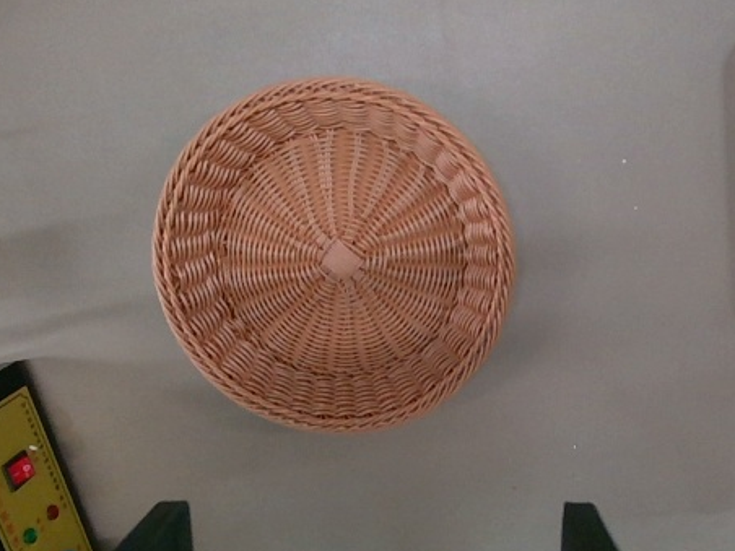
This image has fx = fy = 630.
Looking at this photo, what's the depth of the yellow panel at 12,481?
It's roughly 559mm from the lens.
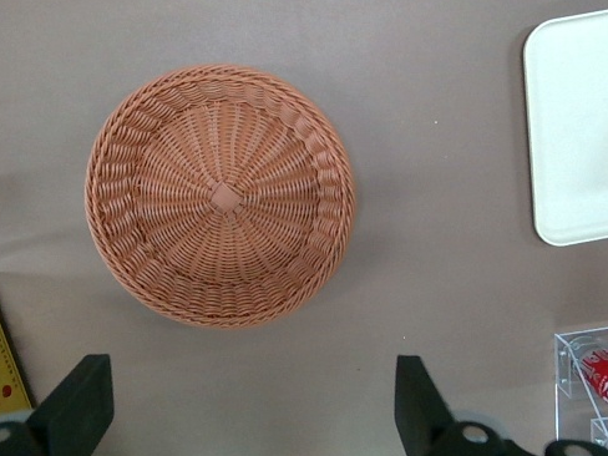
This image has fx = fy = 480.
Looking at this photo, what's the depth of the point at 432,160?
It's roughly 574mm from the lens.
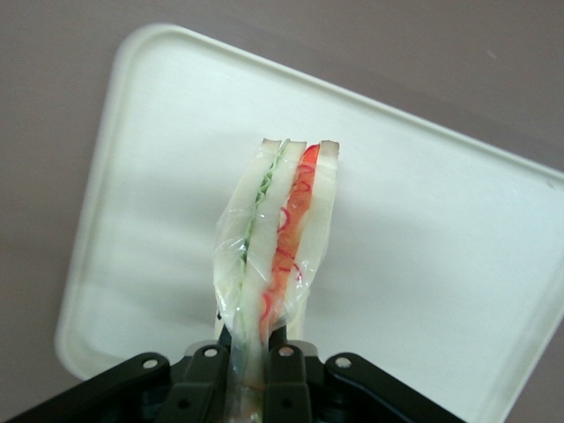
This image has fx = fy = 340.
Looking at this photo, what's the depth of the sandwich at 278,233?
It's roughly 138mm from the lens.
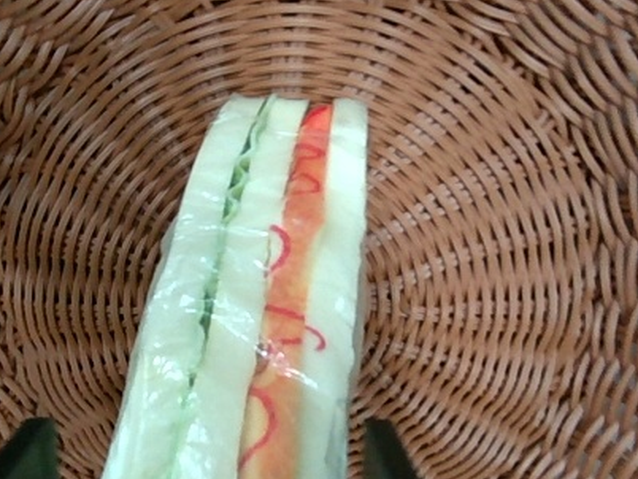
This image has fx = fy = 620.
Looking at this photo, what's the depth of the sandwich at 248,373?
It's roughly 135mm from the lens.
